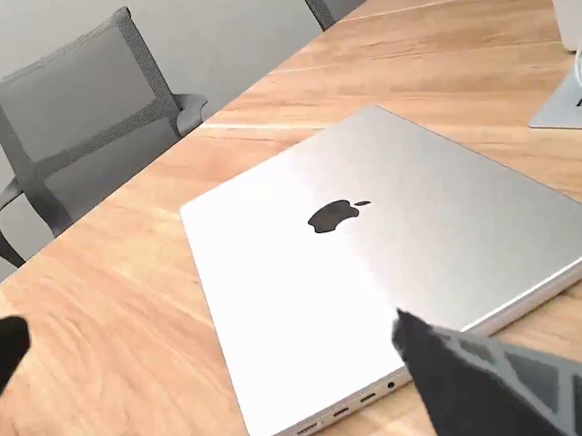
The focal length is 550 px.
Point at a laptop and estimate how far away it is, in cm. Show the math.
Position in the image: (374, 216)
Edge pixels: (218, 336), (520, 174)
Span in the image = sqrt((520 - 218)^2 + (336 - 174)^2) = 343 px
Real span: about 22.0 cm
Depth = focal length * real span / span in the image = 550 * 22.0 / 343 = 35.3 cm
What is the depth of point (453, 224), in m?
0.334
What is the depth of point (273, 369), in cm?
30.2
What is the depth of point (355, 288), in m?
0.328
